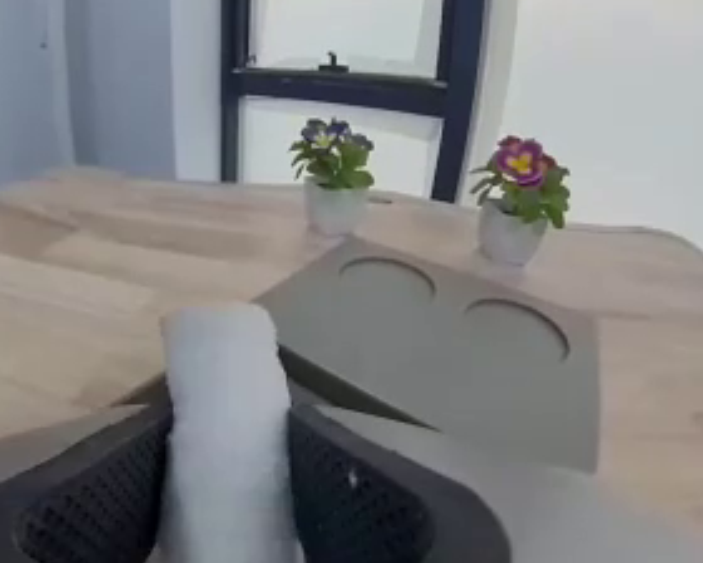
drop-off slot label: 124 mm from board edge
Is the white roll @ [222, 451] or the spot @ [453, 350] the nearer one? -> white roll
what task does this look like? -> Picking up or moving a white roll-shaped item
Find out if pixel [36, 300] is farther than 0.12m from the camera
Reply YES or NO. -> YES.
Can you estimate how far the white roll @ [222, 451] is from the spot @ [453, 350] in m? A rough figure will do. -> 0.20
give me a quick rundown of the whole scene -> A gripper with black textured fingers is over a light wood table, with a white roll-shaped item between the fingers. Ahead is a grey board with two round recesses, and behind it are two small potted flowers in white pots, one dark blue and one magenta. A dark-framed window is in the background.
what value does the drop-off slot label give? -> The label gives 124 mm from the board edge.
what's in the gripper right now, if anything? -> It's holding a white, soft-looking cylindrical object between its two black fingers.
